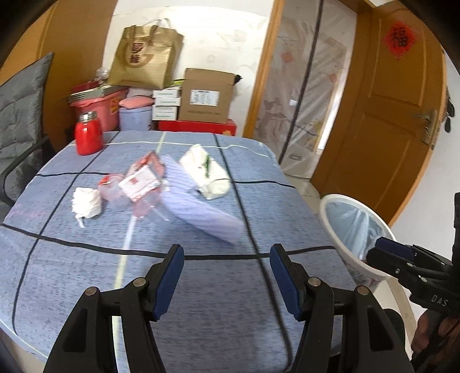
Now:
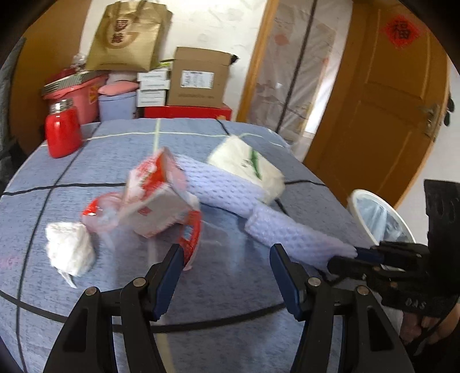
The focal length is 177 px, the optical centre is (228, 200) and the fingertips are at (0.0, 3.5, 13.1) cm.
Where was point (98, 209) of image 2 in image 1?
[108, 182]
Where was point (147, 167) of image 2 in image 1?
[141, 161]
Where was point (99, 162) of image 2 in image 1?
[114, 160]
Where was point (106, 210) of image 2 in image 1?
[114, 184]
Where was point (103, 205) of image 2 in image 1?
[111, 180]
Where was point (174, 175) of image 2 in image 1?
[157, 169]
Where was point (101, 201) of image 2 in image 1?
[111, 178]
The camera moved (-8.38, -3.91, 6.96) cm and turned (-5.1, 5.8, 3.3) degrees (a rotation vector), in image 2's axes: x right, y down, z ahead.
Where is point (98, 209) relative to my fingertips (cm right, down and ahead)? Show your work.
Match in image 1: (108, 182)
Lens distortion: too large to triangulate
Depth by eye ≈ 11.3 cm
Right of the camera ≈ -10.3 cm
Down from the camera ≈ 0.7 cm
Offset = (right, down, depth) − fingertips = (-10.3, 0.7, 11.3) − (0.0, 3.5, 13.1) = (-10.3, -2.8, -1.8) cm
Between the fingers? no
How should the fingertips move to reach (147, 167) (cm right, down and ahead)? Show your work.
Match in image 1: (141, 161)
Lens distortion: too large to triangulate
Depth by eye ≈ 14.5 cm
Right of the camera ≈ -7.2 cm
Down from the camera ≈ -3.0 cm
Offset = (right, down, depth) − fingertips = (-7.2, -3.0, 14.5) − (0.0, 3.5, 13.1) = (-7.2, -6.5, 1.4) cm
Between the fingers? no
